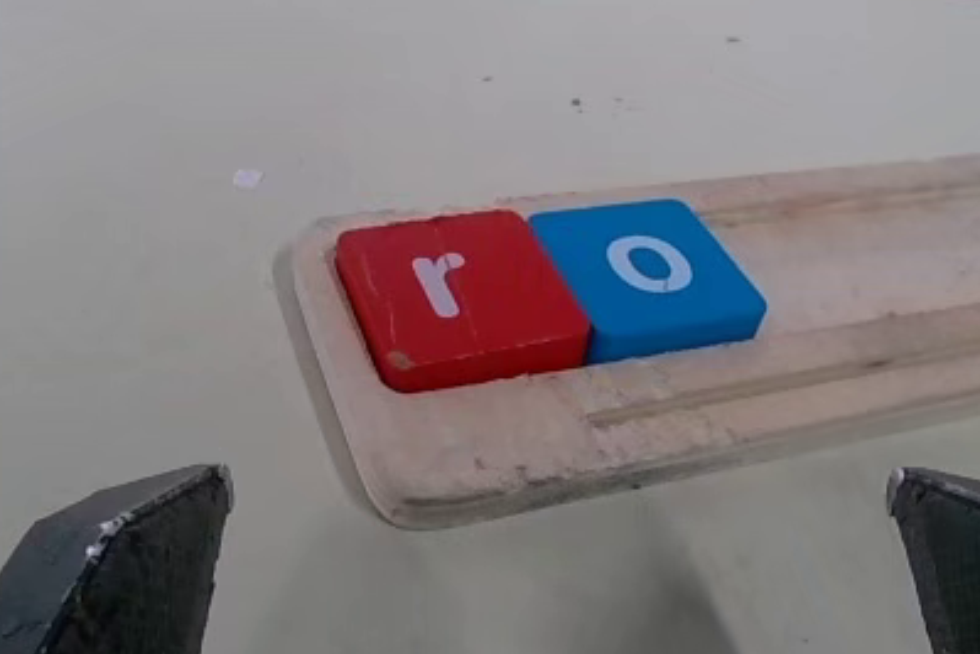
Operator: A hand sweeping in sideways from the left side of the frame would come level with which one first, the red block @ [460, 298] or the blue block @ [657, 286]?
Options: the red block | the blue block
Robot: the red block
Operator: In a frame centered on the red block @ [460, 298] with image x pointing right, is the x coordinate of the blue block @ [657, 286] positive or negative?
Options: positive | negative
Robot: positive
